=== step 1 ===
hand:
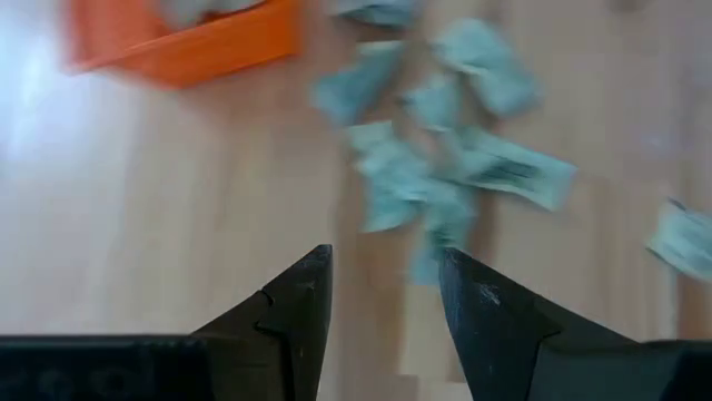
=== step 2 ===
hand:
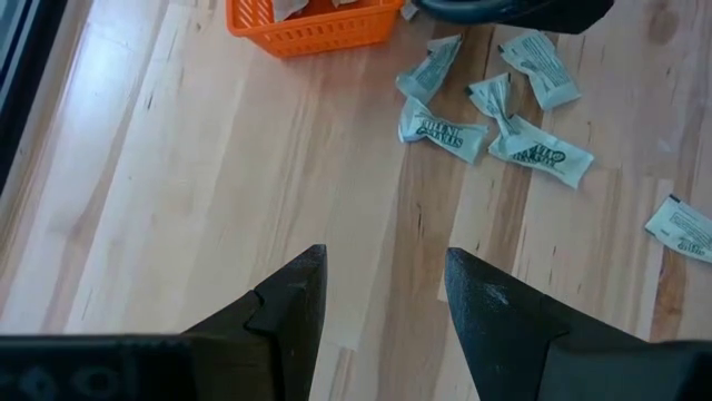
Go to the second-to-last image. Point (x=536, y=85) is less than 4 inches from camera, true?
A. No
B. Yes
A.
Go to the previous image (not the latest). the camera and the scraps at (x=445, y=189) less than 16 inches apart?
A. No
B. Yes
B.
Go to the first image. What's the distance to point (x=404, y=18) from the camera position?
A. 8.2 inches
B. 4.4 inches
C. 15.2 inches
A.
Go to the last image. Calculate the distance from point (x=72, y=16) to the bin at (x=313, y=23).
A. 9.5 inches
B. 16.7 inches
A.
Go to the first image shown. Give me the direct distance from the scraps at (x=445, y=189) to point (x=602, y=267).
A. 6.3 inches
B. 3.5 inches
B.
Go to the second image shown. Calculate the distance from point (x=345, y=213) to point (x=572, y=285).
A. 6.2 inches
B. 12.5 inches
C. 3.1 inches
A.
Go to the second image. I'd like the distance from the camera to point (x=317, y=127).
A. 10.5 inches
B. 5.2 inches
A.
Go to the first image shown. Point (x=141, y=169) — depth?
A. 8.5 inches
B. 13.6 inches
A.
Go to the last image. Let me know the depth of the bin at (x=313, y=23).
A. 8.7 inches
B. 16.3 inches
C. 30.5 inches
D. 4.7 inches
A.
